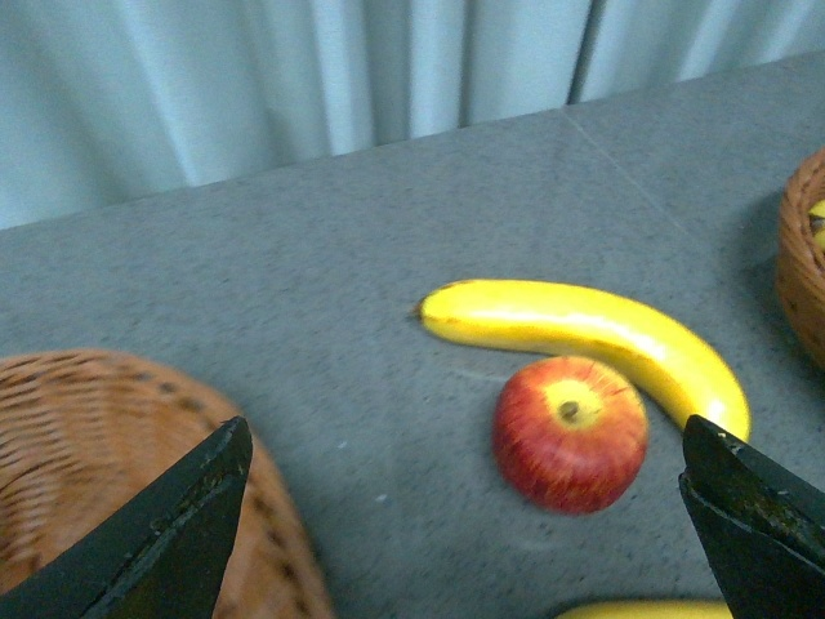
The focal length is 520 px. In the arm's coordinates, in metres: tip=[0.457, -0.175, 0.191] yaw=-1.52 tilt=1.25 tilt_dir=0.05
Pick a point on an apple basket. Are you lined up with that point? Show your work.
Apple basket: at (801, 261)
Spot straight below the gripper: (428, 615)
Gap right in the image: about 0.207 m
Gap up in the image: about 0.161 m
Image right, in the arm's axes = (cos(yaw), sin(yaw)) = (cos(-1.52), sin(-1.52)) = (0.051, -0.999)
Image up, in the arm's axes = (-sin(yaw), cos(yaw)) = (0.999, 0.051)
Move = gap right * image right + gap up * image up = 0.207 * (0.051, -0.999) + 0.161 * (0.999, 0.051) = (0.171, -0.199) m
Goal = tip + move = (0.457, -0.175) + (0.171, -0.199) = (0.628, -0.374) m
Distance to move = sqrt(0.171^2 + (-0.199)^2) = 0.262 m
Lined up (within 0.02 m)? 0.262 >= 0.02, so no
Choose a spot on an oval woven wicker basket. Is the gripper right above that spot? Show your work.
Oval woven wicker basket: at (96, 422)
Spot straight below the gripper: (428, 615)
Gap right in the image: about -0.154 m
Gap up in the image: about 0.068 m
Image right, in the arm's axes = (cos(yaw), sin(yaw)) = (cos(-1.52), sin(-1.52)) = (0.051, -0.999)
Image up, in the arm's axes = (-sin(yaw), cos(yaw)) = (0.999, 0.051)
Move = gap right * image right + gap up * image up = -0.154 * (0.051, -0.999) + 0.068 * (0.999, 0.051) = (0.060, 0.157) m
Goal = tip + move = (0.457, -0.175) + (0.060, 0.157) = (0.517, -0.018) m
Distance to move = sqrt(0.060^2 + 0.157^2) = 0.168 m
Lined up (within 0.02 m)? 0.168 >= 0.02, so no
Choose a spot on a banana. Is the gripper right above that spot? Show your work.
Banana: at (511, 315)
Spot straight below the gripper: (428, 615)
Gap right in the image: about 0.047 m
Gap up in the image: about 0.143 m
Image right, in the arm's axes = (cos(yaw), sin(yaw)) = (cos(-1.52), sin(-1.52)) = (0.051, -0.999)
Image up, in the arm's axes = (-sin(yaw), cos(yaw)) = (0.999, 0.051)
Move = gap right * image right + gap up * image up = 0.047 * (0.051, -0.999) + 0.143 * (0.999, 0.051) = (0.145, -0.040) m
Goal = tip + move = (0.457, -0.175) + (0.145, -0.040) = (0.602, -0.215) m
Distance to move = sqrt(0.145^2 + (-0.040)^2) = 0.150 m
Lined up (within 0.02 m)? 0.150 >= 0.02, so no
